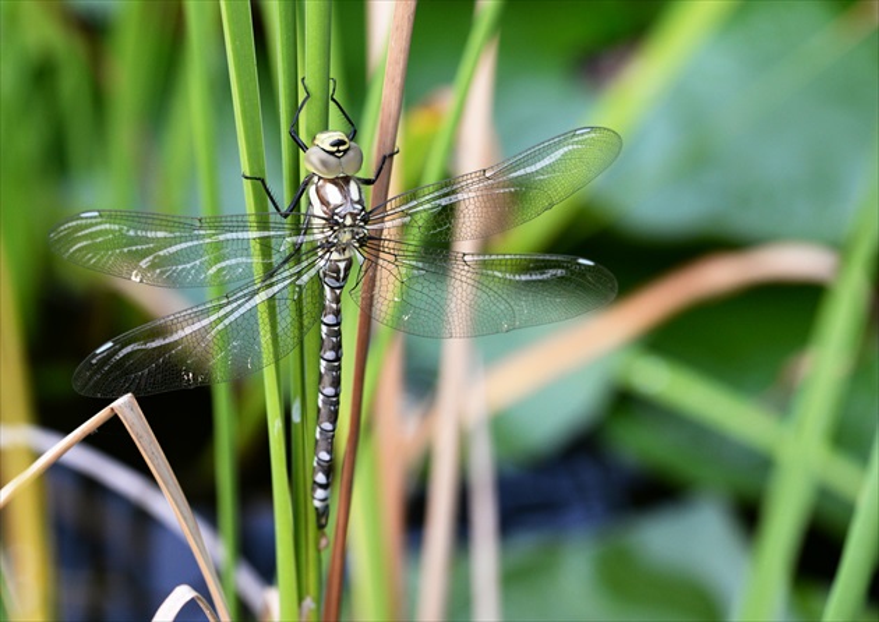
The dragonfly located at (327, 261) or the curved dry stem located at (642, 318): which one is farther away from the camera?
The curved dry stem

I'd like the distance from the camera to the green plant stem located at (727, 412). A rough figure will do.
31 cm

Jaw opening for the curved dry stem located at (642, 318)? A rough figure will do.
1 cm

